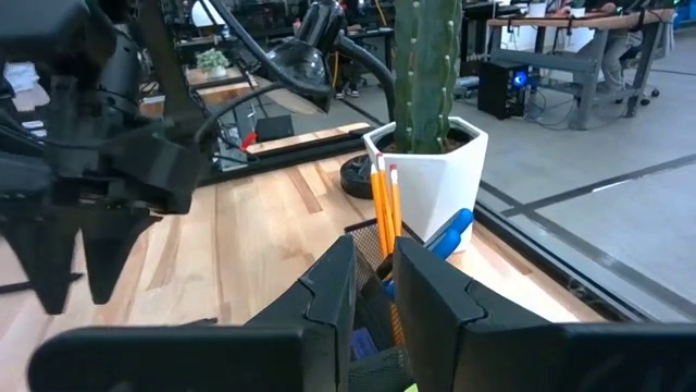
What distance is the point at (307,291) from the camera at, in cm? 7.0 centimeters.
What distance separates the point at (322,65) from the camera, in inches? 19.9 inches.
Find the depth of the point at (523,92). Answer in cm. 330.0 centimeters.
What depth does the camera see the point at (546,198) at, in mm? 2070 millimeters.
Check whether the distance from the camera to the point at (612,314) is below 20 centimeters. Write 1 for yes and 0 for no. 0
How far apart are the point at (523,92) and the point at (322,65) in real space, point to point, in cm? 335.9 centimeters.
